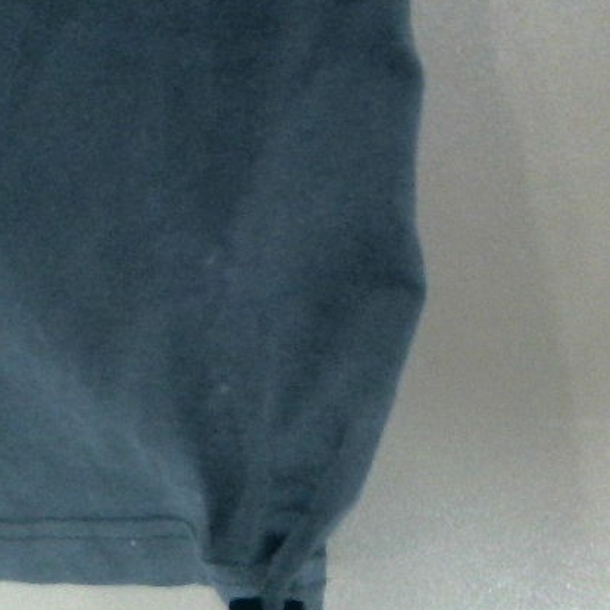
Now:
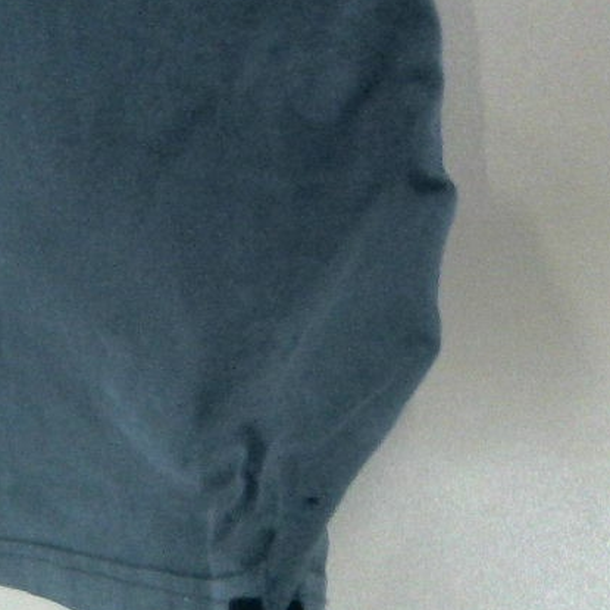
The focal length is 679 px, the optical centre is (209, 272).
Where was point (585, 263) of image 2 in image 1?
[575, 172]
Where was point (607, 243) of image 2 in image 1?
[604, 146]
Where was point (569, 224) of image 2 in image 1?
[559, 121]
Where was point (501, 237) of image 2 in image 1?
[476, 136]
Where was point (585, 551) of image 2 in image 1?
[551, 530]
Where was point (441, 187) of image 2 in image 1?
[407, 64]
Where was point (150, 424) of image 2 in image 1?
[30, 361]
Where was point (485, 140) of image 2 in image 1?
[464, 9]
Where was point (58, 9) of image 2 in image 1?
out of view
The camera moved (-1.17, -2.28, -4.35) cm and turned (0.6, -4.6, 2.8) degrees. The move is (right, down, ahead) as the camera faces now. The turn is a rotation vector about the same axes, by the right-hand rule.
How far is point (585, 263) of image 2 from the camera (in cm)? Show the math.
Same point in image 1: (575, 172)
Lens distortion: small
Corrected for the turn = (575, 172) rotated by (-0.6, 4.6, -2.8) degrees = (642, 155)
Parallax in y = 155 - 263 = -108 px
Pixels from centre = 155 - 272 = -117 px
Depth = (focal length * move down - pixels from centre * move ahead) / parallax = (679 * (-2.28) - (-117) * (-4.35)) / (-108) = (-1548.12 - 508.95) / (-108) = -2057.07 / (-108) = 19.0 cm
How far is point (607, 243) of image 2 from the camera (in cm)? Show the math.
Same point in image 1: (604, 146)
Lens distortion: small
Corrected for the turn = (604, 146) rotated by (-0.6, 4.6, -2.8) degrees = (673, 126)
Parallax in y = 126 - 243 = -117 px
Pixels from centre = 126 - 272 = -146 px
Depth = (focal length * move down - pixels from centre * move ahead) / parallax = (679 * (-2.28) - (-146) * (-4.35)) / (-117) = (-1548.12 - 635.1) / (-117) = -2183.22 / (-117) = 18.7 cm
